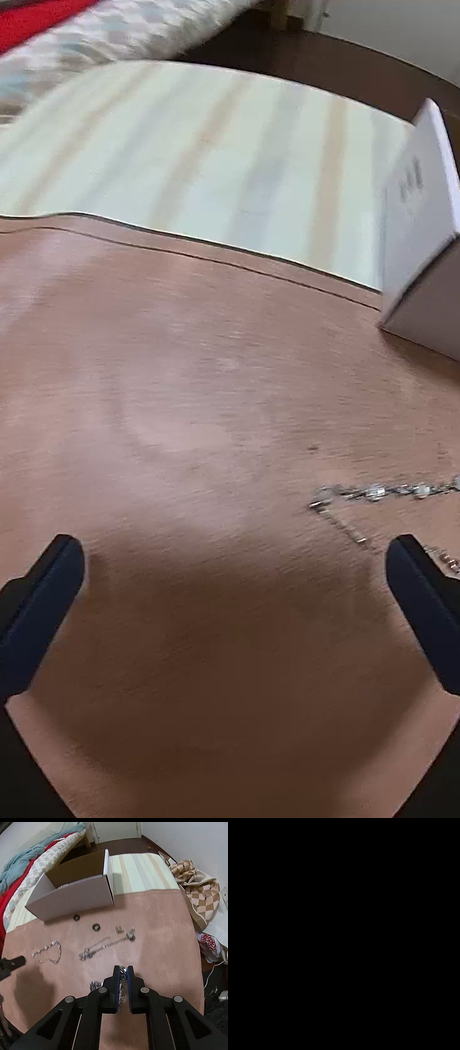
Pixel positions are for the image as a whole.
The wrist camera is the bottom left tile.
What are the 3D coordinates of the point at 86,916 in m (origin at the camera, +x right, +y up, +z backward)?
(-0.052, 0.038, -0.201)

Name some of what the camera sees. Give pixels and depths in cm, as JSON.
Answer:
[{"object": "box", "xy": [75, 895], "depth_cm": 16.9}]

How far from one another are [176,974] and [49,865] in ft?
2.706

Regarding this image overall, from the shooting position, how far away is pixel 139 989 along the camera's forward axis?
0.246 feet

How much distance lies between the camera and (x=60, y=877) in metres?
0.239

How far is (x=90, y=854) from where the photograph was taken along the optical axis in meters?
0.195

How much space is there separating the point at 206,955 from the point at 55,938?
0.699m

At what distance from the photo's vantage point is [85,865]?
222 mm

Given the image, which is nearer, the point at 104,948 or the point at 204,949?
the point at 104,948

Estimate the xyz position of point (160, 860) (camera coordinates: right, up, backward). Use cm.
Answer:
(12.8, 22.0, -23.5)

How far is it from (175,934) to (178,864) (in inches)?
24.00

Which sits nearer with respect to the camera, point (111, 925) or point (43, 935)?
point (111, 925)

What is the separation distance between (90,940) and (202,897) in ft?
2.119

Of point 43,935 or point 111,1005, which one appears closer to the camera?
point 111,1005

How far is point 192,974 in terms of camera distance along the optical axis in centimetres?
12.4

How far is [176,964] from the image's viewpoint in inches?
5.37

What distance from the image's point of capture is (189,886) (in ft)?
1.597

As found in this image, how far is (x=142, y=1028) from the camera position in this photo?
108 millimetres
